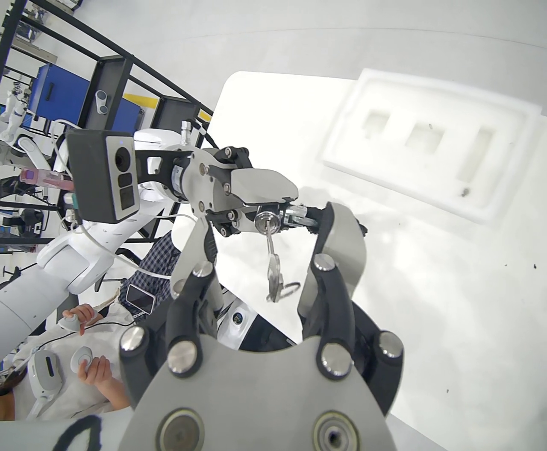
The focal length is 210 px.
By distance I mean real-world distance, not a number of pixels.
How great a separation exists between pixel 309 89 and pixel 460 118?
323 millimetres

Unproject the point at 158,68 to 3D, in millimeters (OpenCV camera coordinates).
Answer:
(-1114, -1547, 2031)

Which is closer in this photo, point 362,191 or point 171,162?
point 171,162

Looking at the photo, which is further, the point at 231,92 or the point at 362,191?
the point at 231,92

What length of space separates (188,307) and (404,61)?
1378 mm

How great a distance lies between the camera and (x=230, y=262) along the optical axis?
0.58 meters

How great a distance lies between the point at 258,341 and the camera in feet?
2.83

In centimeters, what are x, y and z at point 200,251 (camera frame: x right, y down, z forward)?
(-3.4, 1.8, 10.5)

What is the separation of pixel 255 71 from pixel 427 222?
150.3 cm

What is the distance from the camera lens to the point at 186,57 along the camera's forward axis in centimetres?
179.4

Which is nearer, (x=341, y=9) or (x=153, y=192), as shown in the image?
(x=153, y=192)

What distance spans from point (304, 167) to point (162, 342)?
0.47 m

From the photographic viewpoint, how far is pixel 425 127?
350 millimetres

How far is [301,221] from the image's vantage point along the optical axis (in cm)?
15.6

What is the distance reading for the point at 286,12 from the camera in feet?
4.28

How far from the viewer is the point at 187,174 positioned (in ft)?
0.70

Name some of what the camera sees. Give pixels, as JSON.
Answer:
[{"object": "key", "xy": [274, 267]}]

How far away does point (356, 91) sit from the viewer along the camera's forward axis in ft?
1.33
